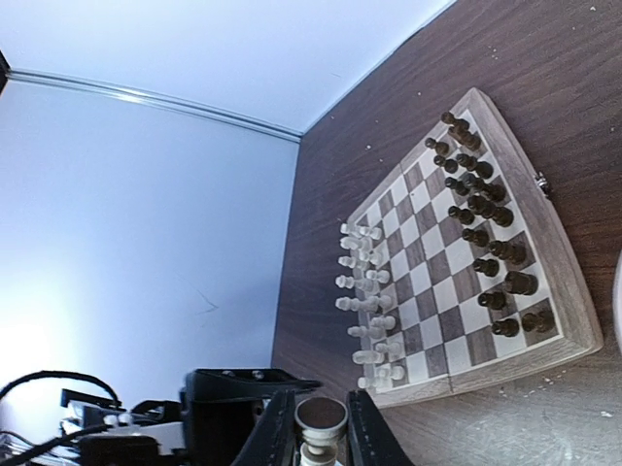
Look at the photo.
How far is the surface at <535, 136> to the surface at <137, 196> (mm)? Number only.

826

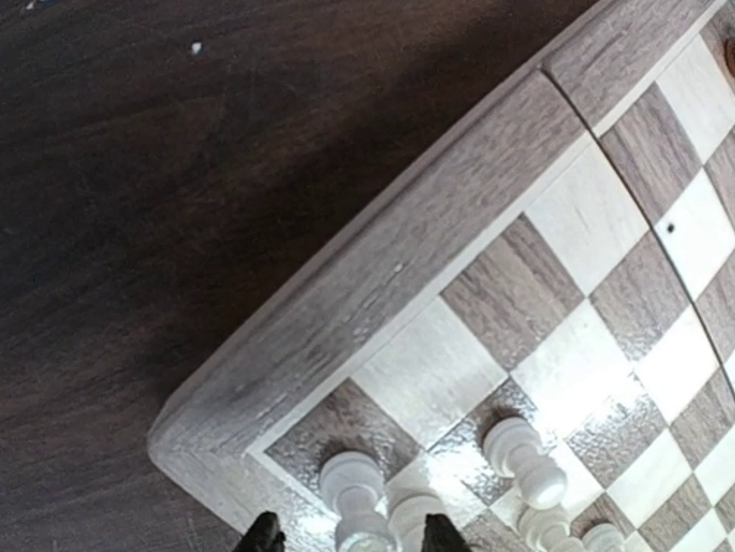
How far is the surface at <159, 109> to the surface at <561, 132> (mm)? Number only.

108

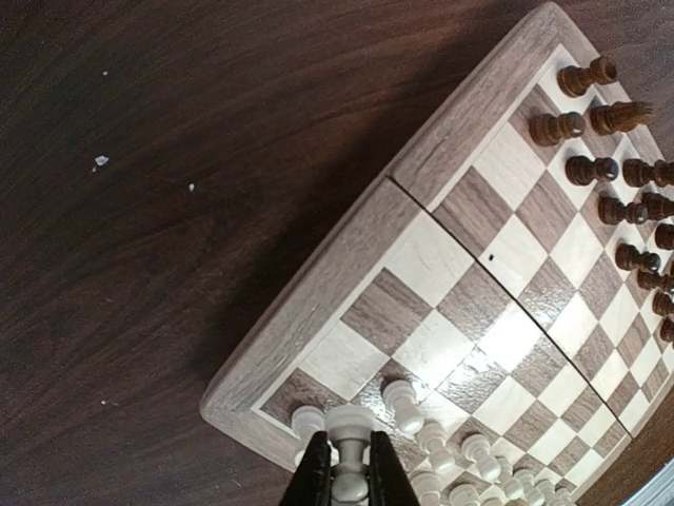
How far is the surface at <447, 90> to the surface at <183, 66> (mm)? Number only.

133

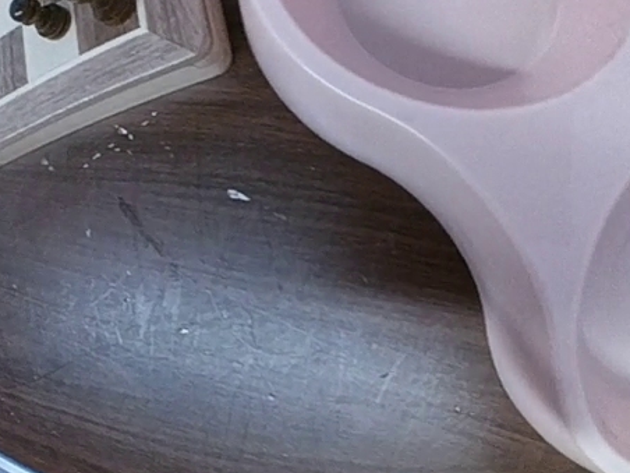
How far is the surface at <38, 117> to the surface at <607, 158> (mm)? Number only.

211

